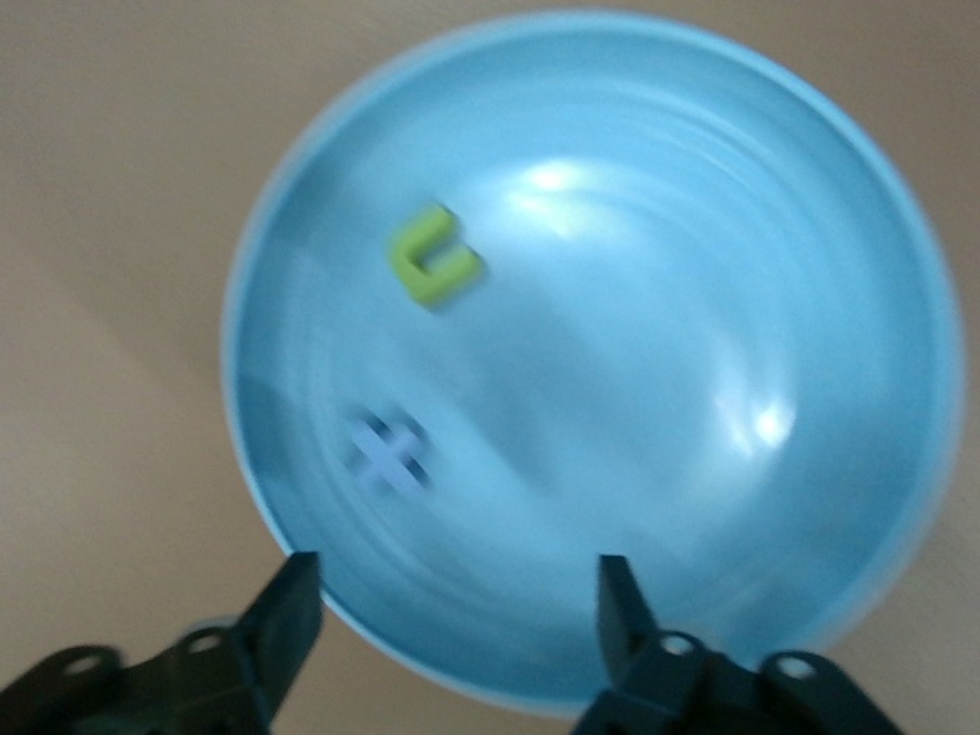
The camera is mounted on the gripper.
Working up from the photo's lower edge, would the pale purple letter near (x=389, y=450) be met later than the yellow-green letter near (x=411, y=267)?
No.

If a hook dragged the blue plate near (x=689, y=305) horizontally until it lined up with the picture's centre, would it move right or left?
Left.

